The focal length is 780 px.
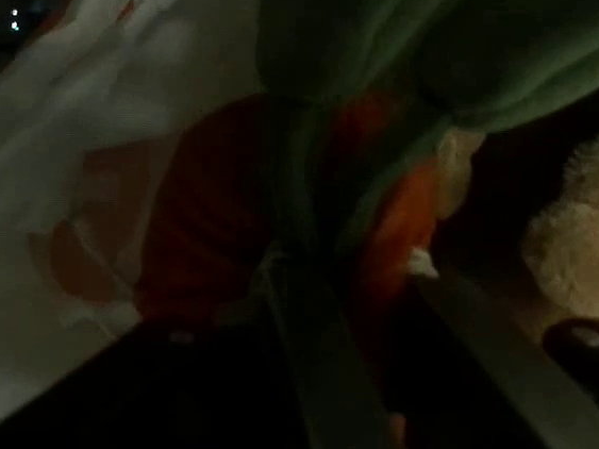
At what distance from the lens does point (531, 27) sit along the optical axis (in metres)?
0.120

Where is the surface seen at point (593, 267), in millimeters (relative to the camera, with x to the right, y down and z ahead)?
(54, 8, 158)

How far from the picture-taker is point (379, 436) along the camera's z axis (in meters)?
0.091

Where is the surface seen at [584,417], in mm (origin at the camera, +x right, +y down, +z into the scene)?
(34, 23, 101)

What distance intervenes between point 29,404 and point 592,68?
0.098m

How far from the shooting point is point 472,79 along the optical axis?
12.4 centimetres

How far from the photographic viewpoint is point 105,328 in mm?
192

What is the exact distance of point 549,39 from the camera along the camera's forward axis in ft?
0.394

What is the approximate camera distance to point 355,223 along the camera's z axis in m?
0.135

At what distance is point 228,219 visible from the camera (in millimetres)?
144

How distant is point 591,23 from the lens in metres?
0.119

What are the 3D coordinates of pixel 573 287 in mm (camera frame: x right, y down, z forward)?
(51, 12, 158)

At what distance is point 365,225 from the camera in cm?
13.7
